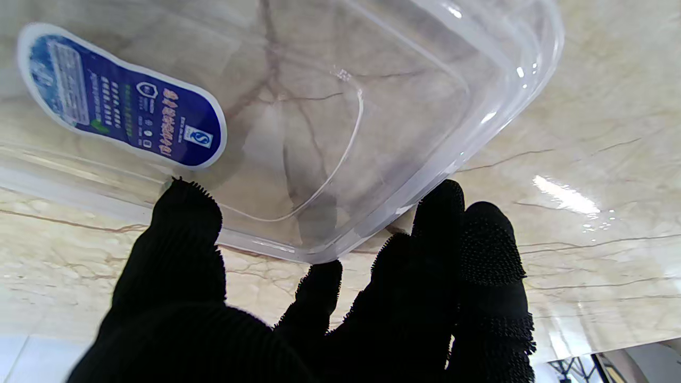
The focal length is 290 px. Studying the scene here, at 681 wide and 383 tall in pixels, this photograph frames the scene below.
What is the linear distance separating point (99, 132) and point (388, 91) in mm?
108

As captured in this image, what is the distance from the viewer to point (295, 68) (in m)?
0.088

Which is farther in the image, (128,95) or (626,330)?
(626,330)

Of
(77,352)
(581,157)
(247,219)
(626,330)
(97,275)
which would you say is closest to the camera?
(581,157)

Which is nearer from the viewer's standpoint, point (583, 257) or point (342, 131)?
point (342, 131)

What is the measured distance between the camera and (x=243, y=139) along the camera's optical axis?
11.0 cm

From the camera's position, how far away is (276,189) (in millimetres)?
133

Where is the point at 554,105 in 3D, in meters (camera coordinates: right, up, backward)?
(0.074, 0.032, -0.096)

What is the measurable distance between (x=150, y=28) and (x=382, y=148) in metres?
0.082

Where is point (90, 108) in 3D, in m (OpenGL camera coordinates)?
(-0.085, 0.033, -0.101)

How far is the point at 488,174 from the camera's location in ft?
0.399

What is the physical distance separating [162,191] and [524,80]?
0.493ft

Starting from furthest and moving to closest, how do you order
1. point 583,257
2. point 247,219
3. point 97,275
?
1. point 97,275
2. point 583,257
3. point 247,219

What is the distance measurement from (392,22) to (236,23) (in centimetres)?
4.2

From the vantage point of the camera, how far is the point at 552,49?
0.082 metres

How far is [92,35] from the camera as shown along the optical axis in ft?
0.268

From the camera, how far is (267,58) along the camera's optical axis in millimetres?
86

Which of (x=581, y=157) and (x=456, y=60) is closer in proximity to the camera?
(x=456, y=60)

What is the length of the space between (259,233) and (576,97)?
0.148 m

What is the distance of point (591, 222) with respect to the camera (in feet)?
0.480

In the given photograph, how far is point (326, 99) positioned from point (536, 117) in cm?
7.3

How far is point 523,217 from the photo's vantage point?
145 mm

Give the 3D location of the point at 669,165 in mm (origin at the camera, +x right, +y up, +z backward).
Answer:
(137, 15, -115)
